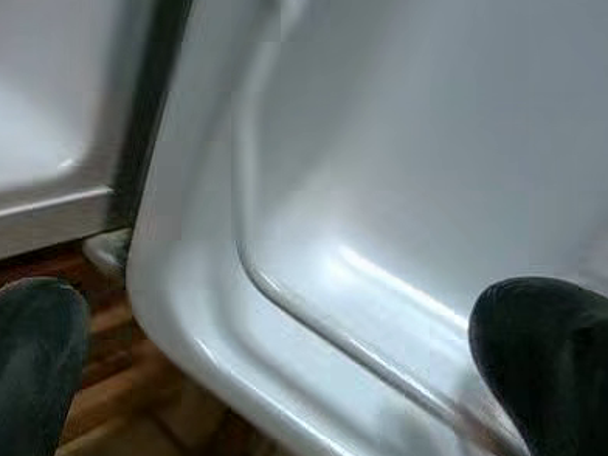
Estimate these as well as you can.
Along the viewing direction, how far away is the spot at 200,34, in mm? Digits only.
169
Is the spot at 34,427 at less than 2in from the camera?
No.
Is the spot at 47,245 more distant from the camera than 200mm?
Yes.
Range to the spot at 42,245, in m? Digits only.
0.238
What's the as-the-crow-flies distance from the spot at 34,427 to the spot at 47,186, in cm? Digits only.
17.4
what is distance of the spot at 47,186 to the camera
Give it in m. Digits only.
0.227
